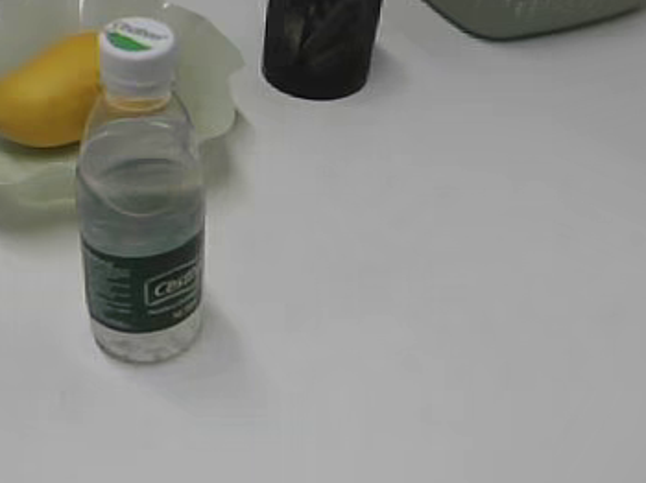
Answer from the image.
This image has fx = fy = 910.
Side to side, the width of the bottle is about 5.3 cm.
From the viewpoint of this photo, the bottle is 37.2 cm away.
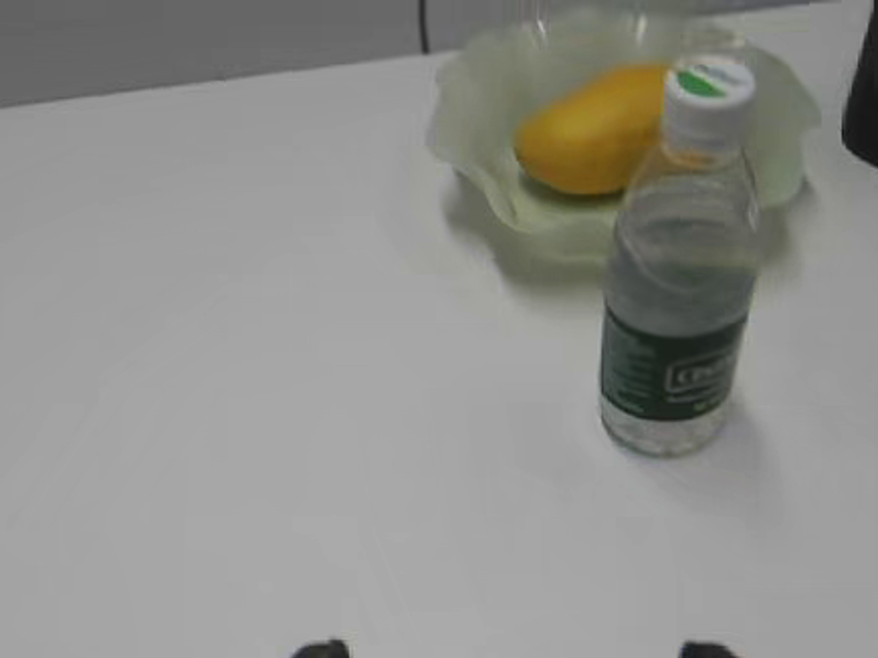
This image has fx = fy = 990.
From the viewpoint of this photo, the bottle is 35.9 cm away.
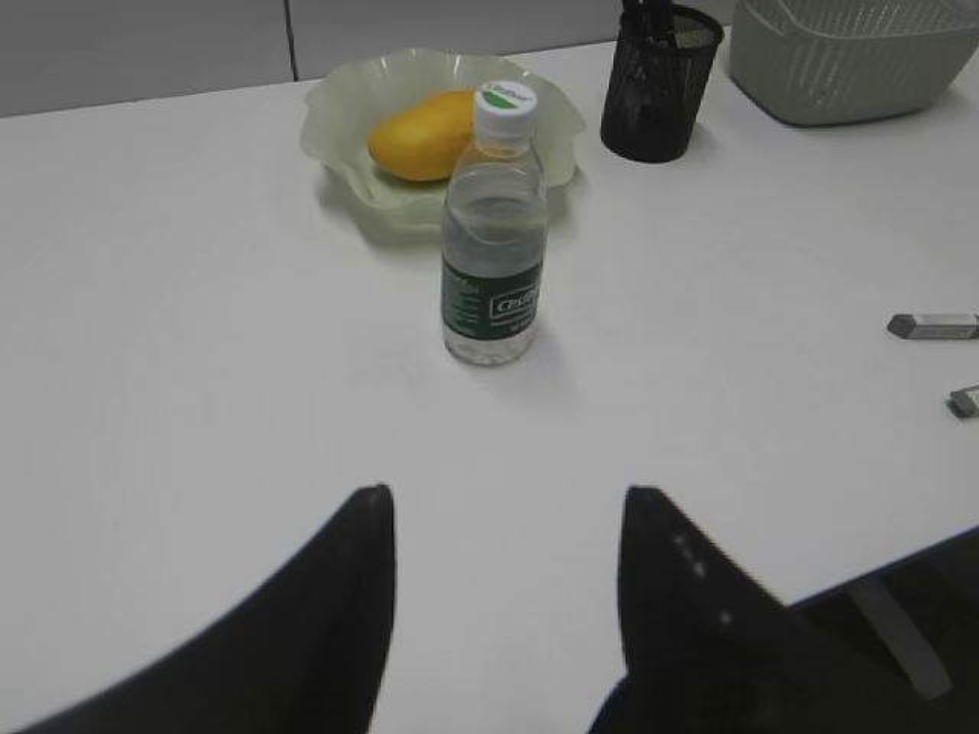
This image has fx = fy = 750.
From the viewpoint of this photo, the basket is 60.8 cm away.
